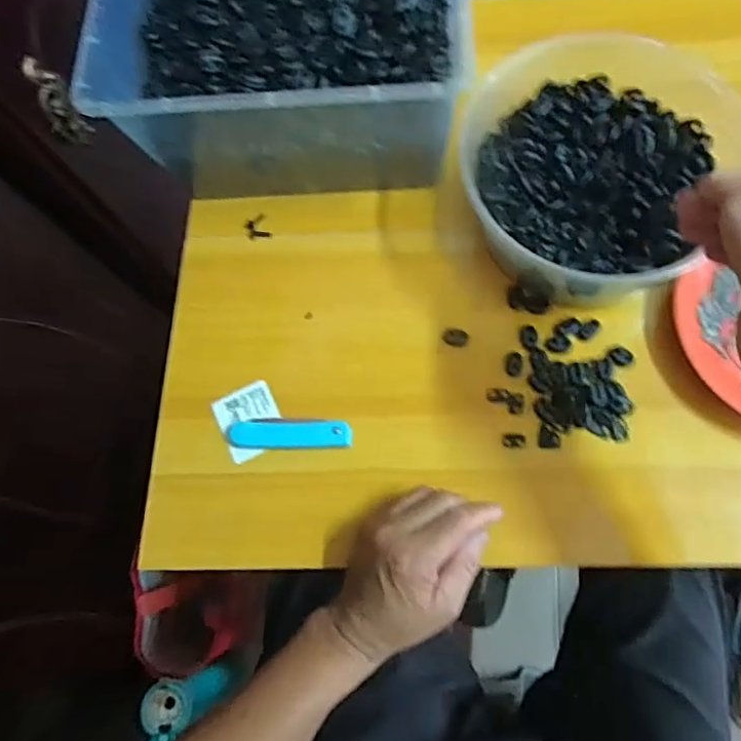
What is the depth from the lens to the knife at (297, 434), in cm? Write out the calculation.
Edges: (225, 434), (352, 434)
True size across the line of sight ≈ 10.5 cm
Size in pixels = 352 − 225 = 127 px
Focal length ≈ 570 px
Depth = focal length × true size / size in pixels = 570 × 10.5 / 127 = 47.1 cm
